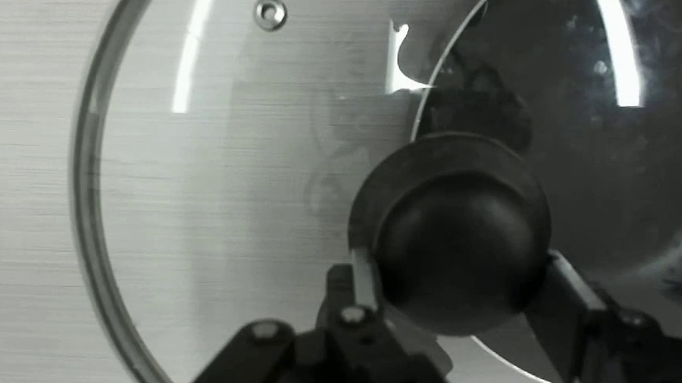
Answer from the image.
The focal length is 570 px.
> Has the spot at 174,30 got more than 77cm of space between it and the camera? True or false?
false
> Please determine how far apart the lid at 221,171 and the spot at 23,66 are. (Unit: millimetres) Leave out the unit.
145
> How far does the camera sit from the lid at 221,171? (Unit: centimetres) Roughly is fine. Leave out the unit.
39
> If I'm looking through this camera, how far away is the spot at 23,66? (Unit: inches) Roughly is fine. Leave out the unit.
15
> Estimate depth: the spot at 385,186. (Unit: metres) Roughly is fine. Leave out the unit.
0.16
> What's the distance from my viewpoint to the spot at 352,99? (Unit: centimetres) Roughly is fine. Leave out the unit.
37
